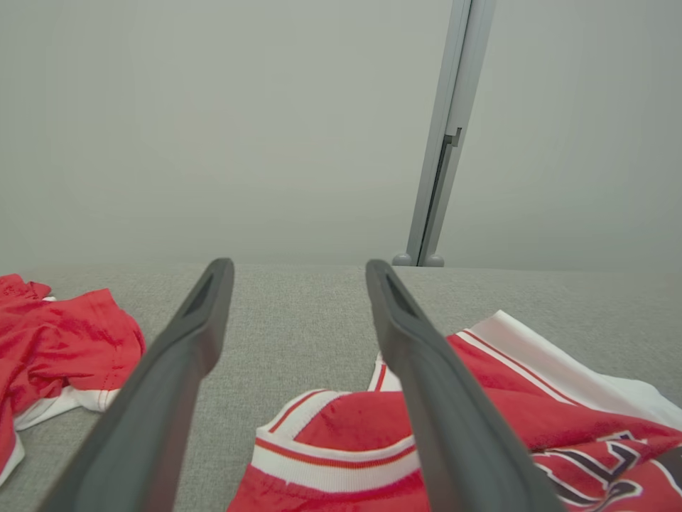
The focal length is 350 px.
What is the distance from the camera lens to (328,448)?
0.186 m

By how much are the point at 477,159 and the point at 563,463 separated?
1.917 ft

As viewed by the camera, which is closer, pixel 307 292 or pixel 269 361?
pixel 269 361

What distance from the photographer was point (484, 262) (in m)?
0.786

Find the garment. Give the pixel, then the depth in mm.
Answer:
(540, 414), 206 mm

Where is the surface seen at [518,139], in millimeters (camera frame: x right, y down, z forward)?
(329, -217, 664)

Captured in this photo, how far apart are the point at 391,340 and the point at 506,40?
0.681 m

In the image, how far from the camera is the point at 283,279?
1.292 feet

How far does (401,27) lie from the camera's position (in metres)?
0.557

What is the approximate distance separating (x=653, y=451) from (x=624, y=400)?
0.202 ft

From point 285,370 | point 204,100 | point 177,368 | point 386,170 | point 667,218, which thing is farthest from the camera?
point 667,218

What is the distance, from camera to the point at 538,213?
0.741 meters

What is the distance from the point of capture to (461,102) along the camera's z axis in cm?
62.6

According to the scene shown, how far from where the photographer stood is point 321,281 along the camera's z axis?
400mm

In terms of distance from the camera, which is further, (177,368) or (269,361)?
(269,361)

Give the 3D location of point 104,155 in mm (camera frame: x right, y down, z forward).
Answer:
(-433, -185, 593)

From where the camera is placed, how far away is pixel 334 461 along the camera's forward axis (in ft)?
0.596

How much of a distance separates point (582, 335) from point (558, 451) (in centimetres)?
17.9
